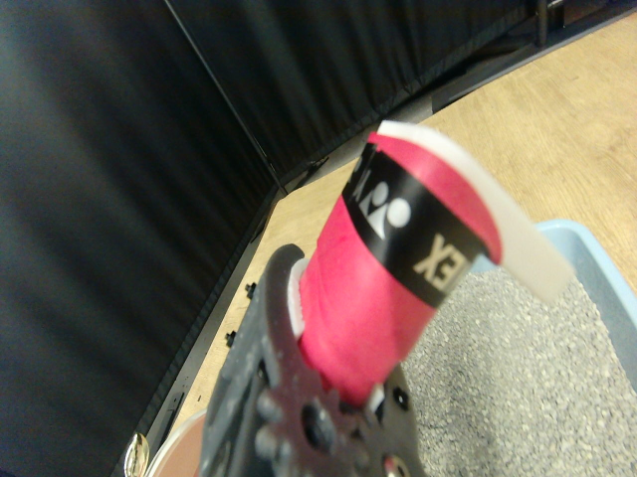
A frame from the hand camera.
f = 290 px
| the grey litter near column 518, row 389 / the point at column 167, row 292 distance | 41 cm. |
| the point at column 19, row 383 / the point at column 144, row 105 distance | 37 cm. |
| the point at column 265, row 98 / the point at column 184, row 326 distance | 39 cm. |
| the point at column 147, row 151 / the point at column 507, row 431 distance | 47 cm. |
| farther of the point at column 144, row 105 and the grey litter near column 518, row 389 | The point at column 144, row 105. |
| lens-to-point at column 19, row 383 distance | 32 cm. |
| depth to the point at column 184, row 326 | 44 cm. |
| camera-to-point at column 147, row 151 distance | 42 cm. |
